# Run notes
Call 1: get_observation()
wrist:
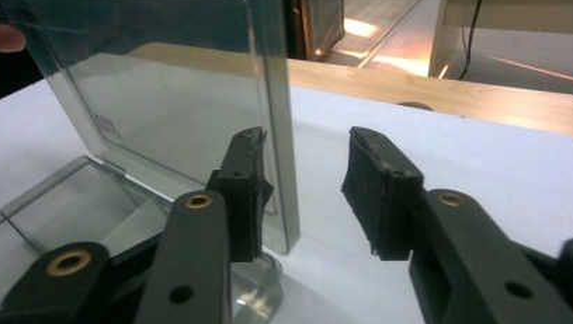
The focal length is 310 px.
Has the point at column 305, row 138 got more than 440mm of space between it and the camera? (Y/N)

N

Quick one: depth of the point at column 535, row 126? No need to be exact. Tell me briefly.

I'd estimate 280mm.

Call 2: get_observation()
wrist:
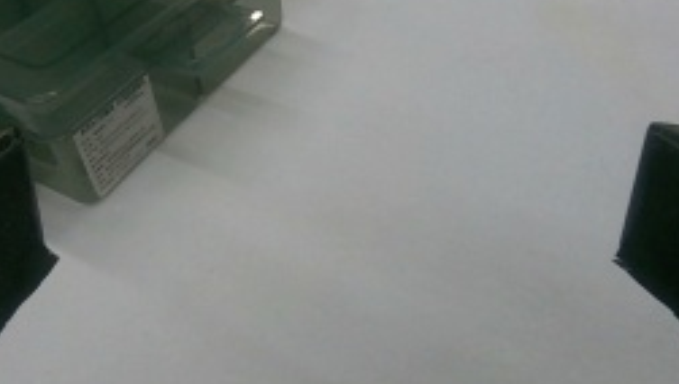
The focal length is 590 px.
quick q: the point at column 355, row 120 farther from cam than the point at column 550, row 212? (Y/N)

Y

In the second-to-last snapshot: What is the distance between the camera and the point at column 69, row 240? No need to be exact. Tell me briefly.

Roughly 206mm from the viewpoint.

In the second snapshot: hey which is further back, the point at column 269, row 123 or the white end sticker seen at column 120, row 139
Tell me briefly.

My answer is the point at column 269, row 123.

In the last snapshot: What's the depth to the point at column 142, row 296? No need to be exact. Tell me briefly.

That's 166mm.

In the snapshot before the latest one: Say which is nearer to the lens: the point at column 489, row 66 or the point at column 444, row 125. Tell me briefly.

Closer: the point at column 444, row 125

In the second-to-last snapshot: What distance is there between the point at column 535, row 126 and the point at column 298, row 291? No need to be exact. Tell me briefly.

That's roughly 267mm.

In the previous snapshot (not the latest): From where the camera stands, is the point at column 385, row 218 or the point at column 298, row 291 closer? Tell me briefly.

It's the point at column 385, row 218.

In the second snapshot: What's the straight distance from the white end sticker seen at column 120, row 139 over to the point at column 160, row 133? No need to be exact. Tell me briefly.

That's roughly 22mm.

